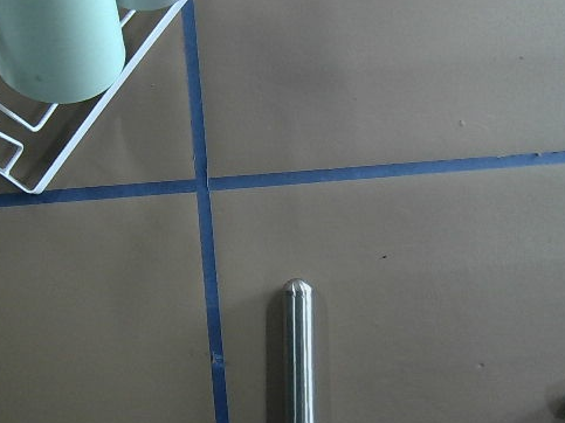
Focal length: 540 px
**Need depth of the spot at pixel (461, 267) from the camera.**
About 42.9 cm from the camera.

**Is the spot at pixel (269, 170) less than 60 cm out from the lens?**
yes

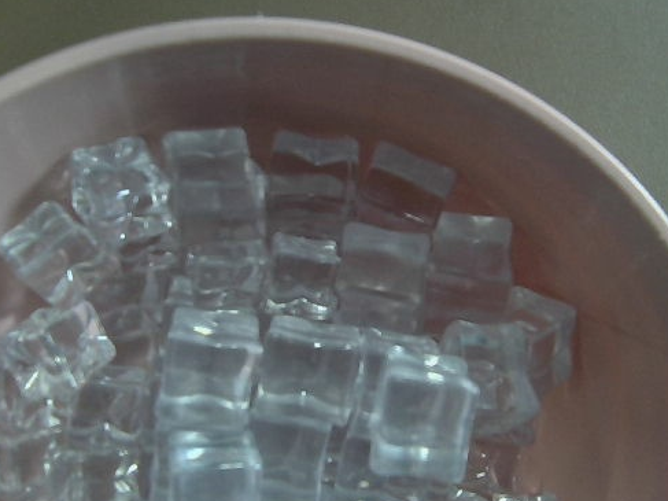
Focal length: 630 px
**Need depth of the spot at pixel (420, 13) from the camera.**
About 20.6 cm from the camera.

**Is the spot at pixel (168, 481) less than 40 cm out from the lens?**
yes

